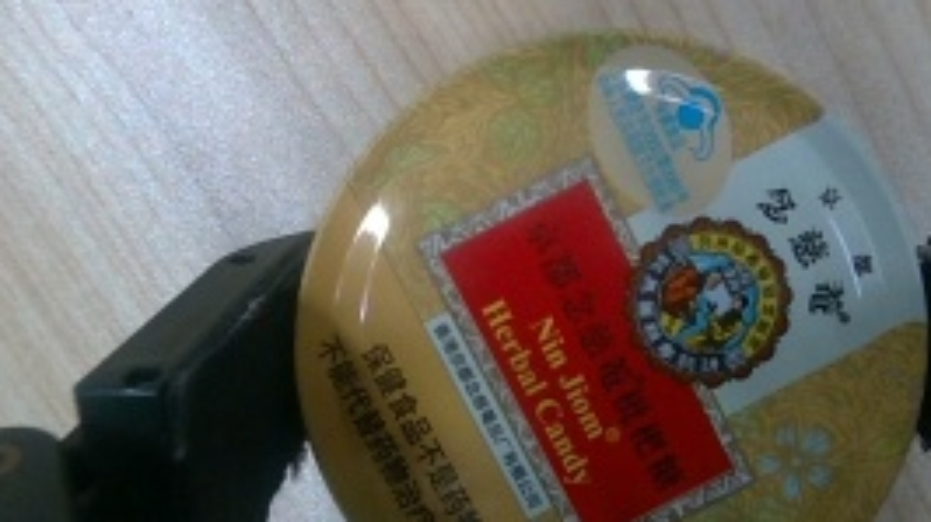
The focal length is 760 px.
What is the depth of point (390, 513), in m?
0.083
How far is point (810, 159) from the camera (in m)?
0.072
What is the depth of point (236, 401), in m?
0.071
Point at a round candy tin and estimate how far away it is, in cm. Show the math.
Pixel: (614, 313)
Opposite edges: (299, 346), (925, 346)
Size in pixels = 925 - 299 = 626 px
Real size ≈ 6.1 cm
Depth = focal length × real size / size in pixels = 760 × 6.1 / 626 = 7.4 cm
